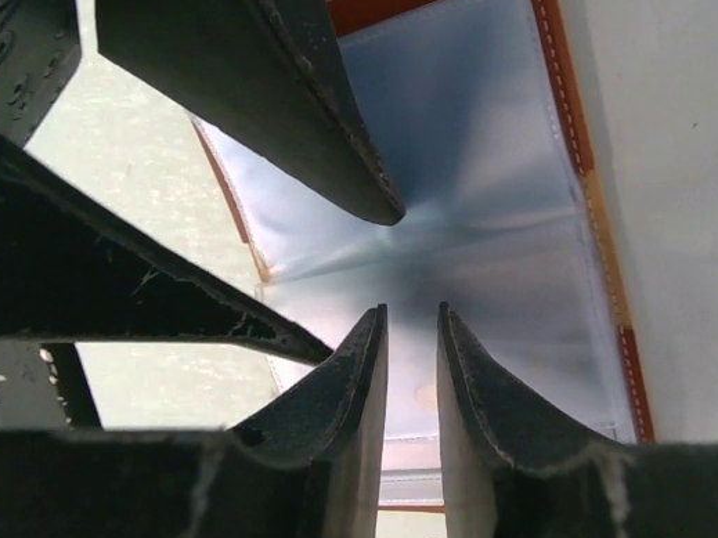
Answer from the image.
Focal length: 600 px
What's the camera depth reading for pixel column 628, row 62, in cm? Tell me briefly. It's roughly 12.6 centimeters from the lens.
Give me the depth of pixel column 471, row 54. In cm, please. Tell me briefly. The camera is 13.7 centimeters from pixel column 471, row 54.
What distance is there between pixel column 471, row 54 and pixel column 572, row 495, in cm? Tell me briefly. Roughly 11.9 centimeters.
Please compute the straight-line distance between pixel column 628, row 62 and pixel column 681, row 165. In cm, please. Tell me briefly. They're about 2.6 centimeters apart.
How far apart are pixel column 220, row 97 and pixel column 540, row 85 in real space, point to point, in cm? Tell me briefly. Around 7.1 centimeters.
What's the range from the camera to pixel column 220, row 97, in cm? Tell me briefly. It's roughly 12.4 centimeters from the lens.
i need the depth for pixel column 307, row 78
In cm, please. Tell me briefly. Maybe 10.6 centimeters.
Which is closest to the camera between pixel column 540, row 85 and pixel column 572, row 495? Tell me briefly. Looks like pixel column 572, row 495.
